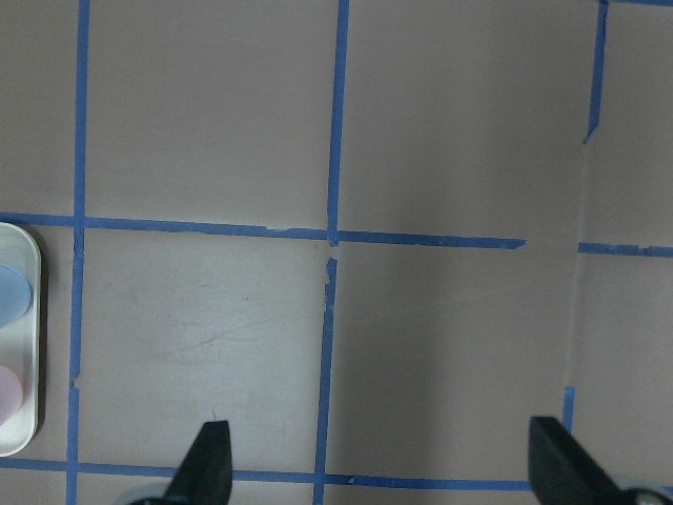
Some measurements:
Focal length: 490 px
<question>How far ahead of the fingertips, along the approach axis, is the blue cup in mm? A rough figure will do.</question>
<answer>280 mm.</answer>
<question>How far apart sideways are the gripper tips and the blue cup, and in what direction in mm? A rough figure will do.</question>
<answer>309 mm to the left.</answer>
